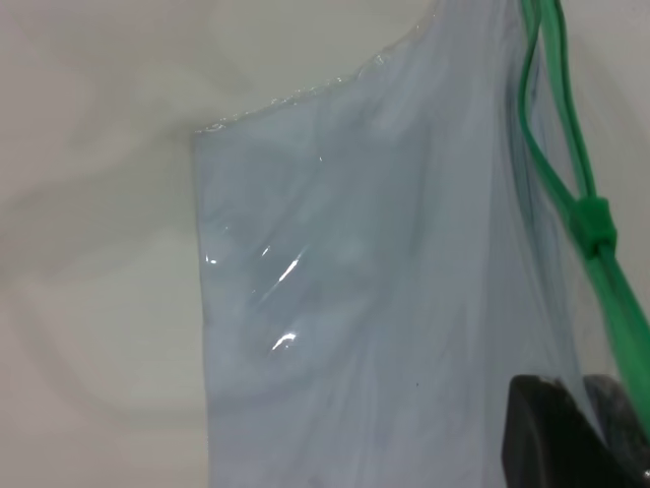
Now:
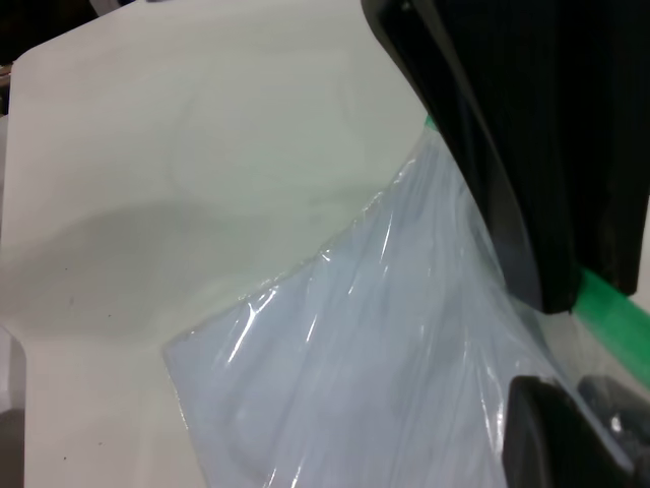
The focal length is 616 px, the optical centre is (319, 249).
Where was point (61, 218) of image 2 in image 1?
out of view
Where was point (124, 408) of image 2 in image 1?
out of view
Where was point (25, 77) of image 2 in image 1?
out of view
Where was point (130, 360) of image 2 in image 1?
out of view
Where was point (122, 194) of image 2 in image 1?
out of view
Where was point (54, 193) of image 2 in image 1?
out of view
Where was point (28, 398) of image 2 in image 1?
out of view
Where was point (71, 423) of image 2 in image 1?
out of view
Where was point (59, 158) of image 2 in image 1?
out of view
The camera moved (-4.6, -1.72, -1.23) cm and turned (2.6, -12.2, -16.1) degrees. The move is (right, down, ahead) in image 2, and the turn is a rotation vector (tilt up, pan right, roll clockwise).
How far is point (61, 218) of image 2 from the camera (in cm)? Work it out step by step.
Same point in image 1: out of view, so can't triangulate
Depth by eye ≈ 49.7 cm
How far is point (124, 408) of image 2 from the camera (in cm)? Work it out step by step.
Same point in image 1: out of view, so can't triangulate
Depth by eye ≈ 36.7 cm
